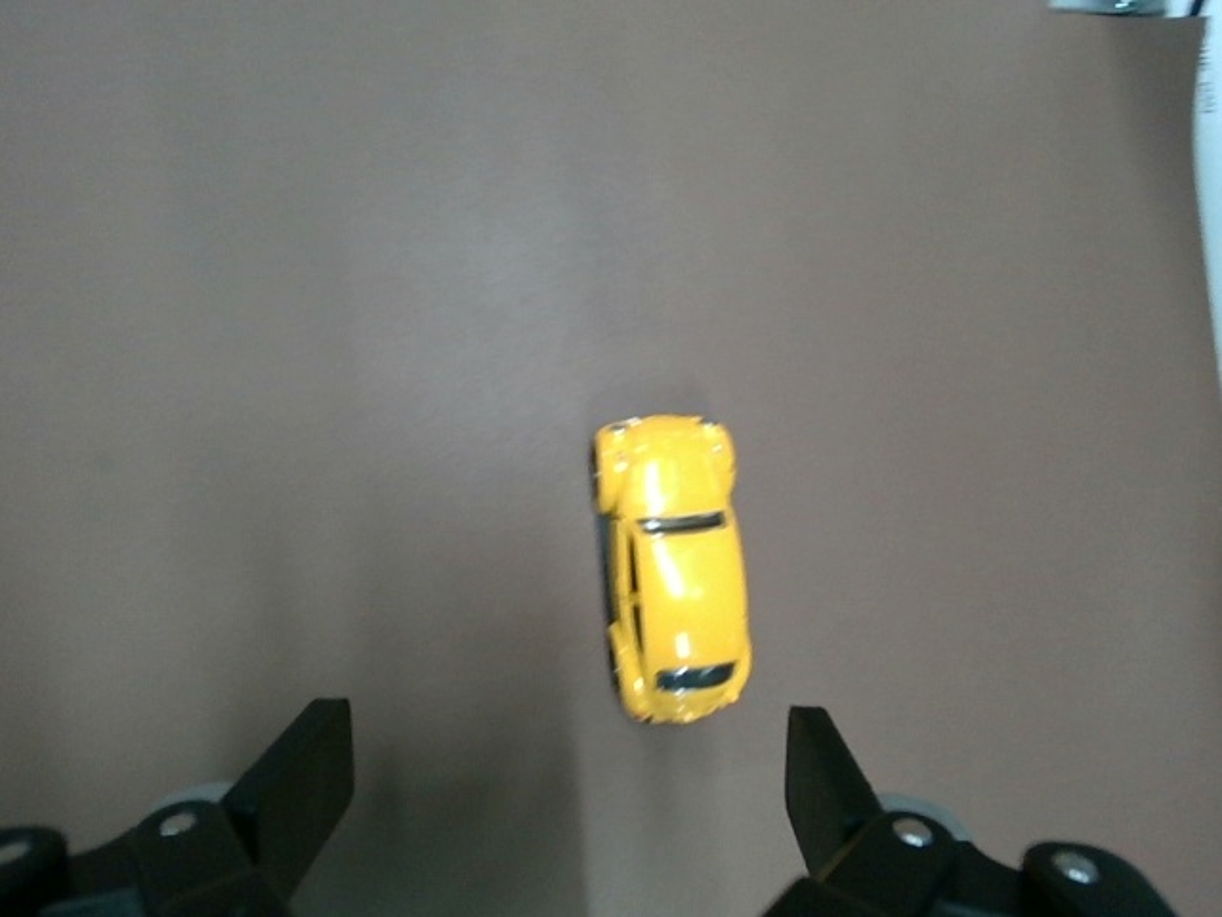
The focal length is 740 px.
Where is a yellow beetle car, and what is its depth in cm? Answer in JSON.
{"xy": [659, 469], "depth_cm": 23.9}
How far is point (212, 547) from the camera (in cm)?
24.3
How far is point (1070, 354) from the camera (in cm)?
30.5
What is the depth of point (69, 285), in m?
0.240
